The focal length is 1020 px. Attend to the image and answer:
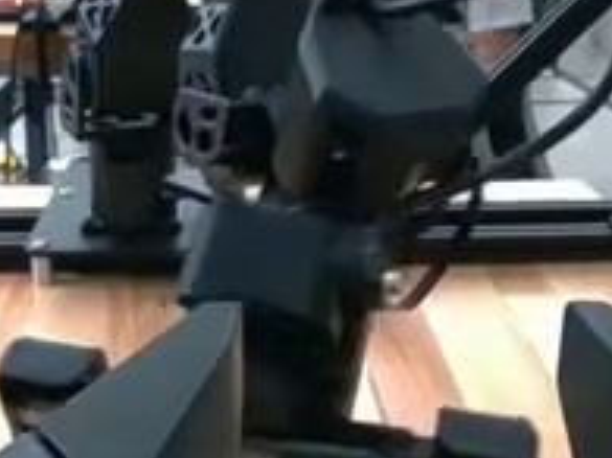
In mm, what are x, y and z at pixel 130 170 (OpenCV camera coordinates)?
(-111, -37, 647)

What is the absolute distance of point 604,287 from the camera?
640 millimetres

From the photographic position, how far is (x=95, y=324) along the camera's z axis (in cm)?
58.2

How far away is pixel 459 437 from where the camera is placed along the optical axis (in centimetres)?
33.1

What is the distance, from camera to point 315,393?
1.094 feet

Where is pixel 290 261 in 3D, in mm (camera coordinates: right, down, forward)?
(-5, 10, 318)

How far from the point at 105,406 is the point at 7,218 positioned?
64.6 cm

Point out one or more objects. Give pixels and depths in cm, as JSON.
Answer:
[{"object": "table", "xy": [491, 428], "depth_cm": 33.6}]

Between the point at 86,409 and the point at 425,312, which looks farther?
the point at 425,312

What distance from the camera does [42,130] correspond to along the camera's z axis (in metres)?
2.618

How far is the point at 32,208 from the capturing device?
2.358 ft

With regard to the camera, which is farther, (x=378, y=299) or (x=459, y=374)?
(x=459, y=374)

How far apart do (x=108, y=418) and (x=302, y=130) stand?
0.279 metres

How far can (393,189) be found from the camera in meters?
0.349

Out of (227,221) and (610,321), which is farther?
(227,221)

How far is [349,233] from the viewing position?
1.098ft

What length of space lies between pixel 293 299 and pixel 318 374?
0.109ft

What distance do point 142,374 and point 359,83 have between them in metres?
0.266
